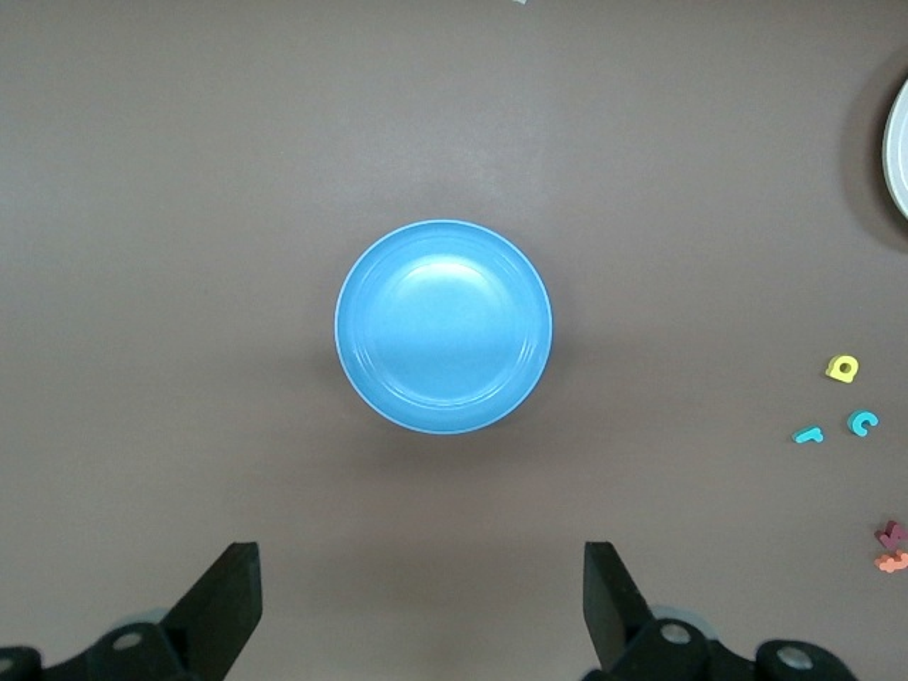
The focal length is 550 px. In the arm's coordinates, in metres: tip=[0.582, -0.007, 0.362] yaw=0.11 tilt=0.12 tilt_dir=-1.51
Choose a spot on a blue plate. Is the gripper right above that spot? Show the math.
Blue plate: pixel (443, 327)
Going straight down, the gripper lands at: (449, 335)
Offset right in the picture ≈ -0.006 m
Offset up in the picture ≈ 0.008 m
Picture right, in the arm's axes = (cos(yaw), sin(yaw)) = (cos(0.11), sin(0.11)) = (0.994, 0.110)
Picture up, in the arm's axes = (-sin(yaw), cos(yaw)) = (-0.110, 0.994)
Move = offset right × picture right + offset up × picture up = -0.006 × (0.994, 0.110) + 0.008 × (-0.110, 0.994) = (-0.007, 0.007) m
New position = tip + move = (0.582, -0.007) + (-0.007, 0.007) = (0.575, 0.000) m
Length of the move = √((-0.007)² + 0.007²) = 0.010 m
Lined up (within 0.02 m)? 0.010 < 0.02, so yes
